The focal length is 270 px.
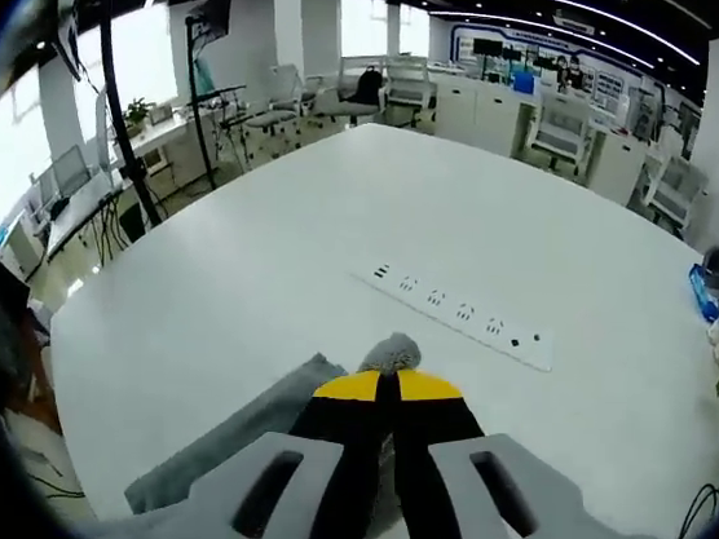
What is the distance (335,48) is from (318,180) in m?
4.32

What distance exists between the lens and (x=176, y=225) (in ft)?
1.64

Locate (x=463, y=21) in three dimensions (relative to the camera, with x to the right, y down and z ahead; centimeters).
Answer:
(247.8, -617.5, 432.1)

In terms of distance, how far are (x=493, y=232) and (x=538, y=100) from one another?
2.17m

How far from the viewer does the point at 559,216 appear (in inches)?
18.08

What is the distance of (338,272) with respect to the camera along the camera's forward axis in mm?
385

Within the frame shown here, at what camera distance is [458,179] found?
0.57 m

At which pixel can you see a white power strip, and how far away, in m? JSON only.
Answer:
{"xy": [463, 313], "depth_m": 0.322}

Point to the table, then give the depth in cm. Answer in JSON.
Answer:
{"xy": [276, 244], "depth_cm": 43.5}

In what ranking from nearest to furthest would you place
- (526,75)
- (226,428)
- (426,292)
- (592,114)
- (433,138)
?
1. (226,428)
2. (426,292)
3. (433,138)
4. (592,114)
5. (526,75)

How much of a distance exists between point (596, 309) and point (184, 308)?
0.61 meters

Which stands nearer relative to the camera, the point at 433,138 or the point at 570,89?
the point at 433,138

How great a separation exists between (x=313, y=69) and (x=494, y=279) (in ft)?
14.14

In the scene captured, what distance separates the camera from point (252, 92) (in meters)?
3.61

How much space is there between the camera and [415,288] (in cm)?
35.5

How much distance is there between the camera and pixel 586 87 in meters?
3.02

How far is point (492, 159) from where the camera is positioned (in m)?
0.66

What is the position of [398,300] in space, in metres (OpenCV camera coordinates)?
(0.050, 0.040, 0.344)
